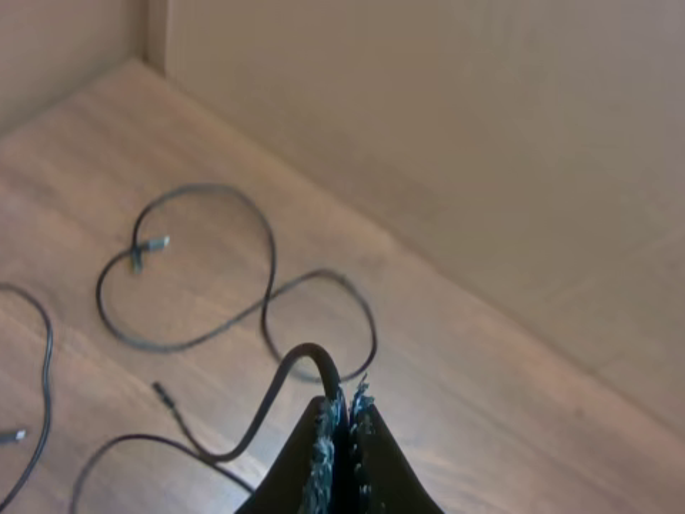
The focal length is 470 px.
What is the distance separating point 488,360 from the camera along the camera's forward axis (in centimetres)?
66.9

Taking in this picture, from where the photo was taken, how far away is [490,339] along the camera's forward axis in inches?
27.10

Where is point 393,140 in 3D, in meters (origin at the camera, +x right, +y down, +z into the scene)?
(0.067, -0.152, 0.608)

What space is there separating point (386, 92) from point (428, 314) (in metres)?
0.314

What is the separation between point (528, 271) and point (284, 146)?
402 millimetres

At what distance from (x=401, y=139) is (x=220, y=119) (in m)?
0.299

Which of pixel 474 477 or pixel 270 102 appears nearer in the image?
pixel 474 477

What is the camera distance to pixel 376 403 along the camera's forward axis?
23.03 inches

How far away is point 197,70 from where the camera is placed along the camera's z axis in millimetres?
689

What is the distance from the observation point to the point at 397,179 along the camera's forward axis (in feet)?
2.124

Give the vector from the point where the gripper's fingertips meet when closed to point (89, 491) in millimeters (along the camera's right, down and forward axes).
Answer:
(-246, 194, 353)

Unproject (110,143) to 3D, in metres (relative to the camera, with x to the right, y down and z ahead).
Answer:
(-0.319, -0.156, 0.639)

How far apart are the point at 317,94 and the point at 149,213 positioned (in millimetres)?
271

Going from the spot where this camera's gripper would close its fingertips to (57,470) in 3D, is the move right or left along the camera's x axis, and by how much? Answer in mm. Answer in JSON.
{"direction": "left", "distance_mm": 276}

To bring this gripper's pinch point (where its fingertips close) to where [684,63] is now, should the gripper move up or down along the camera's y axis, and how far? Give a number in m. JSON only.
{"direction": "up", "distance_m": 0.205}

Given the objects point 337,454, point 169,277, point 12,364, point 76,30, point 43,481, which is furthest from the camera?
point 76,30

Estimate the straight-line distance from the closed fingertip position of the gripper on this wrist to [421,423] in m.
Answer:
0.537

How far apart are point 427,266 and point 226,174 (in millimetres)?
331

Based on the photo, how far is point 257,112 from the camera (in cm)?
68.7

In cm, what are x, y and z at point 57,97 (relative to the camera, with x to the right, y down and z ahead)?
(-40.2, -22.5, 65.5)

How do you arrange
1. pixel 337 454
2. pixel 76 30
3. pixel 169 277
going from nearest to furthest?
pixel 337 454
pixel 169 277
pixel 76 30

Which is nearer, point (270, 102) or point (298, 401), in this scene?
point (298, 401)

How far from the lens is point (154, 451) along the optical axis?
483mm

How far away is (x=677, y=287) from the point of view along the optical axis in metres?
0.550

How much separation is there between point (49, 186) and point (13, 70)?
5.77 inches

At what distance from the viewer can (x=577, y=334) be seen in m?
0.682

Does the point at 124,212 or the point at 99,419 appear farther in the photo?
the point at 124,212
